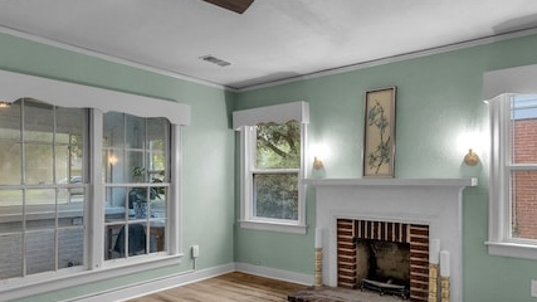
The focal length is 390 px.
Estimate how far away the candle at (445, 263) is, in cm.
361.1
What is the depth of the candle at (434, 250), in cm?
369.1
